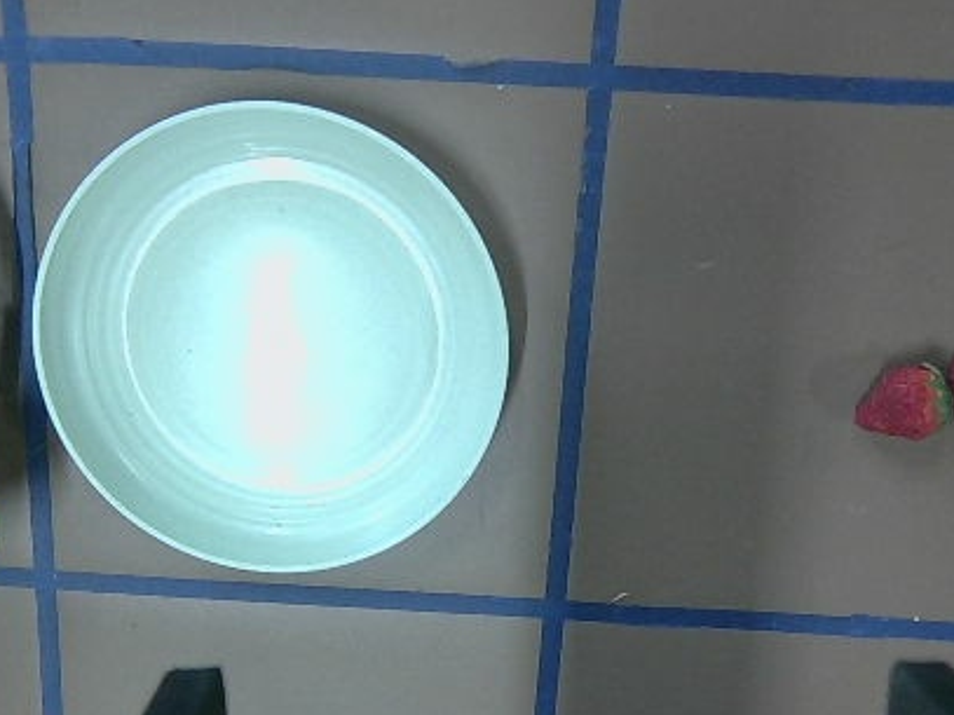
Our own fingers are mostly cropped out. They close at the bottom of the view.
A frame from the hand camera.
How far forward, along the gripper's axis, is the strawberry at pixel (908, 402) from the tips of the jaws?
0.301 metres

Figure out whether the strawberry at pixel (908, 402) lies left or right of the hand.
right

